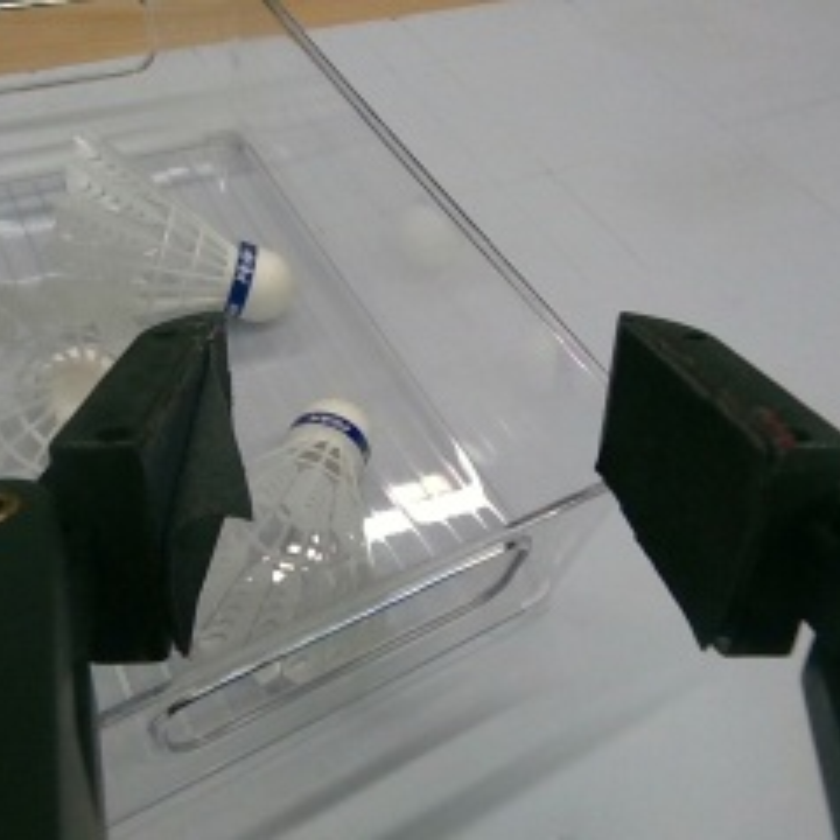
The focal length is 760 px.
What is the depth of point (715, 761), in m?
0.205
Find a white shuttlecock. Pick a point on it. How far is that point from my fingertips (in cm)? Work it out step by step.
Where the fingertips would meet: pixel (416, 388), depth: about 10.8 cm
White shuttlecock: pixel (138, 239), depth: about 23.5 cm
Forward = object depth - fingertip depth = 23.5 - 10.8 = 12.7 cm
Right of the fingertips: about -8.1 cm
Down from the fingertips: about -5.2 cm
Straight-line distance = sqrt(forward^2 + right^2 + down^2) = sqrt(12.7^2 + (-8.1)^2 + (-5.2)^2) = 15.9 cm
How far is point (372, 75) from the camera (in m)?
0.394
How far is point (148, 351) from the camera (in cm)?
10.0
